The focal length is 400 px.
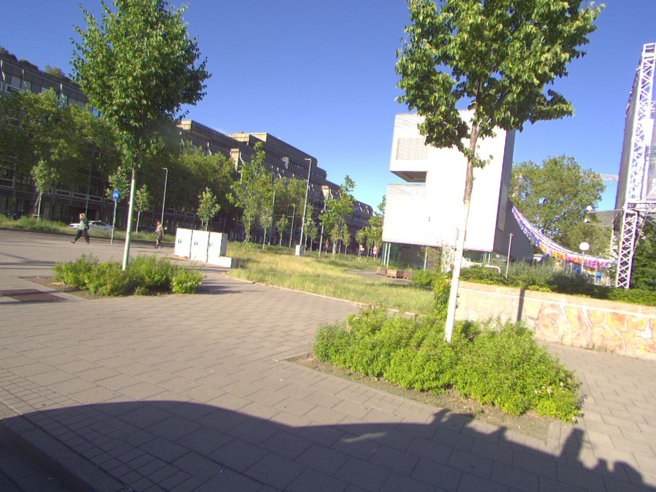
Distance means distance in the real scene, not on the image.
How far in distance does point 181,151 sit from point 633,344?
391 inches

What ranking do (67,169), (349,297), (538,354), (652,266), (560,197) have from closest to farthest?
(538,354) < (349,297) < (652,266) < (67,169) < (560,197)

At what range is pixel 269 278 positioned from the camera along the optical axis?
13015 millimetres

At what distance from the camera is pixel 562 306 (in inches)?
305

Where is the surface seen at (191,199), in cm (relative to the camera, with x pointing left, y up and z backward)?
(2528, 819, -7644)

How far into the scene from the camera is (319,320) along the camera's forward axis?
747 centimetres

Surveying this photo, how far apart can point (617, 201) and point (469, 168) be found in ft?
50.3

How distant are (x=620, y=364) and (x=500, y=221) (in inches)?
1080

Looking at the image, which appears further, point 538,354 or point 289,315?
point 289,315

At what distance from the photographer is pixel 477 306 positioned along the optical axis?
8.58 meters

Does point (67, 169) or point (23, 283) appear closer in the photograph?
point (23, 283)

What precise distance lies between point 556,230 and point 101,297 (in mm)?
84241

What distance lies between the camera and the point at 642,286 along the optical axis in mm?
13348

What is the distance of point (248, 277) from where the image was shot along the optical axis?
12.8m

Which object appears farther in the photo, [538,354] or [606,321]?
[606,321]

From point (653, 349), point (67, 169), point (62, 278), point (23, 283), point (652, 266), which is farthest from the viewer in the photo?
point (67, 169)

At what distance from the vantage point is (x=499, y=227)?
3201 cm

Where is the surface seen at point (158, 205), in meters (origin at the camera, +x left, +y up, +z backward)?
(33.31, 7.55, -81.21)

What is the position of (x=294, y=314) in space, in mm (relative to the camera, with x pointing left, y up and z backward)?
(625, -1264, -7722)

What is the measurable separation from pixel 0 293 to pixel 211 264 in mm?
12146

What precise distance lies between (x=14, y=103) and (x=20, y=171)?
9958 millimetres

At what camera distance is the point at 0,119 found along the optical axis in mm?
55882

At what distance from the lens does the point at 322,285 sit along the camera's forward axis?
38.5 feet
